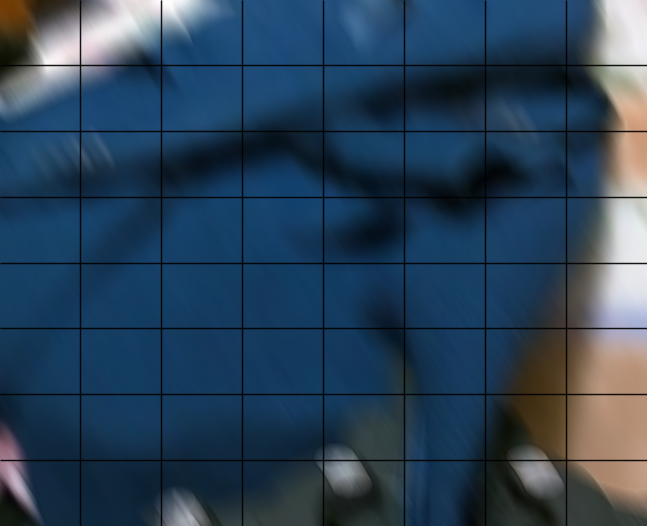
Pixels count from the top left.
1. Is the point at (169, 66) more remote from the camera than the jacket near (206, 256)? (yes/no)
Yes.
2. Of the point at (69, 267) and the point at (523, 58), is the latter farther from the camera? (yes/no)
Yes.
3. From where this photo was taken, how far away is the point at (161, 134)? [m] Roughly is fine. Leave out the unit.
0.30
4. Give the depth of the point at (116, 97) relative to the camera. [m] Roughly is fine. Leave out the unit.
0.38
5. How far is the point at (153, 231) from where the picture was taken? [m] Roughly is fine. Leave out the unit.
0.25
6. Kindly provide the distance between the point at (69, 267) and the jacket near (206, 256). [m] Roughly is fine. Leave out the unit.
0.07
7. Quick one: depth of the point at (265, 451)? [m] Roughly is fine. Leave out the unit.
0.16
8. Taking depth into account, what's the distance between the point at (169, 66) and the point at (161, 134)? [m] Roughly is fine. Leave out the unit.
0.14
